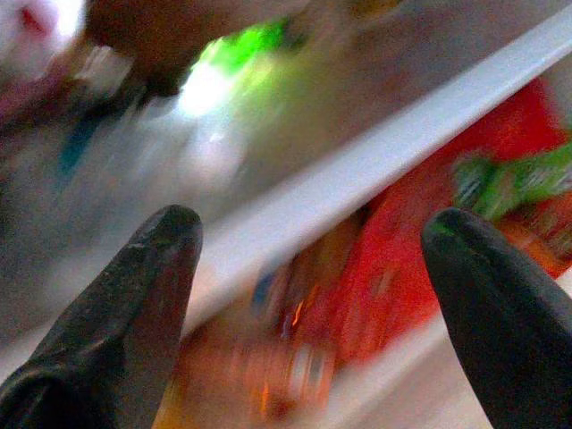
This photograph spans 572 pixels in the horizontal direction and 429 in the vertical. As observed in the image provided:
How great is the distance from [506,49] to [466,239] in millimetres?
188

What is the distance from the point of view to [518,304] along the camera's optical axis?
0.063 meters

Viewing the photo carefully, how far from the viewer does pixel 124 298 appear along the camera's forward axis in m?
0.062

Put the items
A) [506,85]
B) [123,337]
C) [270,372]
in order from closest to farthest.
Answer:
[123,337] < [506,85] < [270,372]

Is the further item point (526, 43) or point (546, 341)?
point (526, 43)

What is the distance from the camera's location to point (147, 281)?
0.217 ft

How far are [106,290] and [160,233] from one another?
0.019 metres

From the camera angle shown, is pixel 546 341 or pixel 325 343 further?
pixel 325 343

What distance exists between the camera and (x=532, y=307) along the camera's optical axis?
0.061m

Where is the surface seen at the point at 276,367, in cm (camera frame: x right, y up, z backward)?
(-0.9, -12.0, -28.2)

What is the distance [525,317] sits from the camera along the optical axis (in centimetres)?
6.2

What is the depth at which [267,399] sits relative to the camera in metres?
0.274

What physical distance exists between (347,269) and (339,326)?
0.047 metres

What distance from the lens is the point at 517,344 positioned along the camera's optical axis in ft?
0.215

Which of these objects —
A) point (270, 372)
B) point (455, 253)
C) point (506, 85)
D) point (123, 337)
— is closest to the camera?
point (123, 337)

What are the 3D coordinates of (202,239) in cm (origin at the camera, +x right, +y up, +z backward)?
(-2.4, -0.7, -10.0)

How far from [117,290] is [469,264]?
69 millimetres

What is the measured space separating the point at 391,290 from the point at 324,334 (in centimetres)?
6.6

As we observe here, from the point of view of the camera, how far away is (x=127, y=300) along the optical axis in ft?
0.204

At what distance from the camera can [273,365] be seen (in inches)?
11.16

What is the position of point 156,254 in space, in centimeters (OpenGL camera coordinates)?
(-2.6, -0.8, -7.2)

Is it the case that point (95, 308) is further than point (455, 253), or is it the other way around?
point (455, 253)

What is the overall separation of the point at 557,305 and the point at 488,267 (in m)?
0.013
